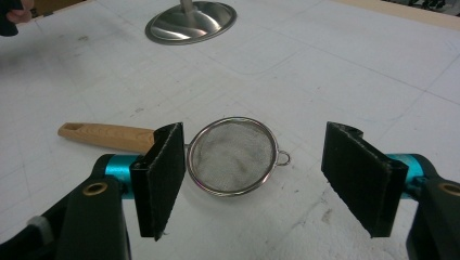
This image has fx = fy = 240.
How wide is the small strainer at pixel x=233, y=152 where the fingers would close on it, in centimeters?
6.9 cm
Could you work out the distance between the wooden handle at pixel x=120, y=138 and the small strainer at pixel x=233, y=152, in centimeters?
9.5 cm
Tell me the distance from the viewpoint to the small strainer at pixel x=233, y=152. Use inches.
7.5 in
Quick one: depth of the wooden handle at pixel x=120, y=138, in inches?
7.7 in
